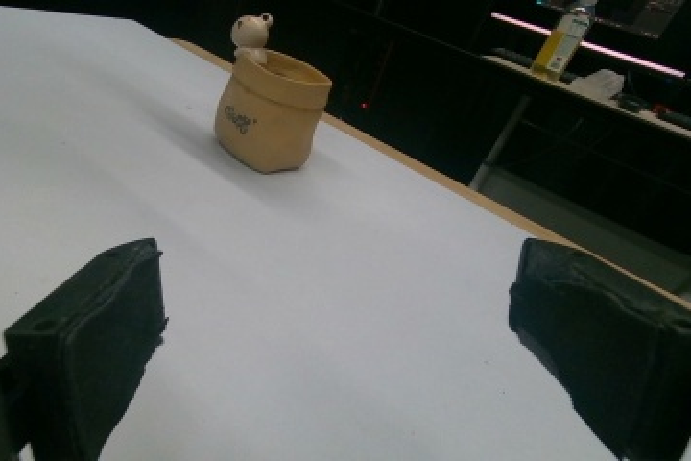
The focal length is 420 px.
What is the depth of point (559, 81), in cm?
111.5
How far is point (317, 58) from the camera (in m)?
1.662
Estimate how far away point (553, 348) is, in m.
0.082
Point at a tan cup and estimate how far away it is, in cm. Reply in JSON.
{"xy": [273, 100], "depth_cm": 30.0}
